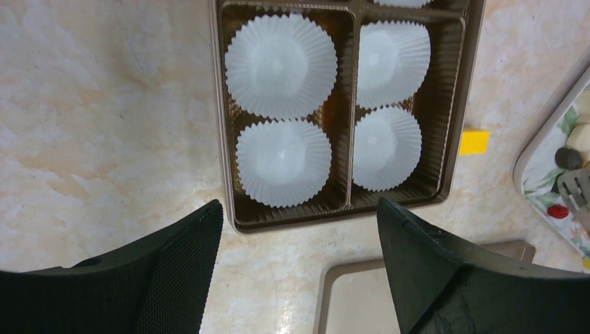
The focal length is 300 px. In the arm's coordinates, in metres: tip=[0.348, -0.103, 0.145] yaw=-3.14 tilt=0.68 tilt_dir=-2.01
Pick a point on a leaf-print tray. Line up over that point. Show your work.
Leaf-print tray: pixel (537, 170)
Going straight down, the gripper lands at: (255, 156)
Error right in the image ≈ 0.370 m
Error up in the image ≈ -0.046 m
Image right, in the arm's axes = (cos(yaw), sin(yaw)) = (cos(-3.14), sin(-3.14)) = (-1.000, -0.002)
Image up, in the arm's axes = (-sin(yaw), cos(yaw)) = (0.002, -1.000)
Move = error right × image right + error up × image up = 0.370 × (-1.000, -0.002) + (-0.046) × (0.002, -1.000) = (-0.370, 0.045) m
Goal = tip + move = (0.348, -0.103) + (-0.370, 0.045) = (-0.022, -0.058) m
Length of the move = √((-0.370)² + 0.045²) = 0.373 m
Lined up to begin with (within 0.02 m)? 0.373 ≥ 0.02, so no
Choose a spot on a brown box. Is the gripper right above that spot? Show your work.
Brown box: pixel (449, 17)
Going straight down, the gripper lands at: (255, 156)
Error right in the image ≈ 0.149 m
Error up in the image ≈ 0.112 m
Image right, in the arm's axes = (cos(yaw), sin(yaw)) = (cos(-3.14), sin(-3.14)) = (-1.000, -0.002)
Image up, in the arm's axes = (-sin(yaw), cos(yaw)) = (0.002, -1.000)
Move = error right × image right + error up × image up = 0.149 × (-1.000, -0.002) + 0.112 × (0.002, -1.000) = (-0.149, -0.112) m
Goal = tip + move = (0.348, -0.103) + (-0.149, -0.112) = (0.199, -0.215) m
Length of the move = √((-0.149)² + (-0.112)²) = 0.186 m
Lined up (within 0.02 m)? 0.186 ≥ 0.02, so no
